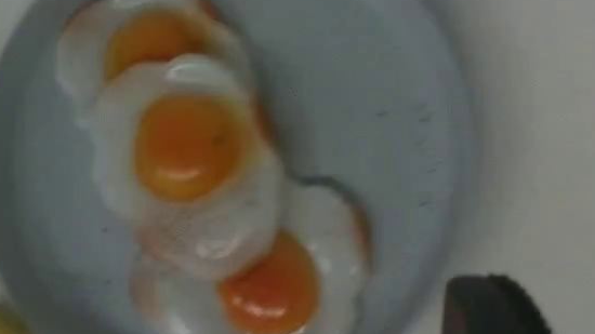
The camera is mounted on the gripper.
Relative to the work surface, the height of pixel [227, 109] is 0.7 in.
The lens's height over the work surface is 13.3 in.
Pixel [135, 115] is 0.7 in above the work surface.
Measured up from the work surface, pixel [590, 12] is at 0.0 in.
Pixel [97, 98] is 0.6 in above the work surface.
